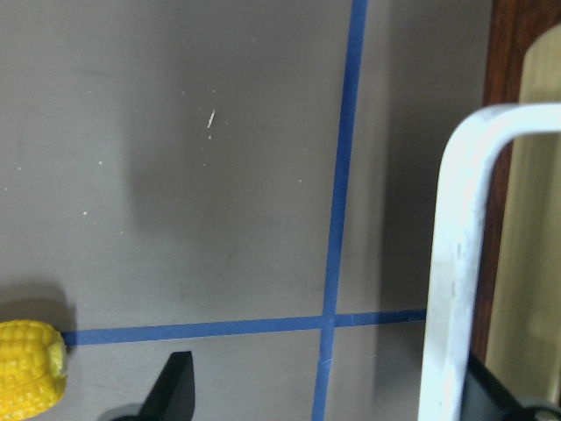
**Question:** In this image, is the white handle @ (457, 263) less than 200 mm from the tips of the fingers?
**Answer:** Yes

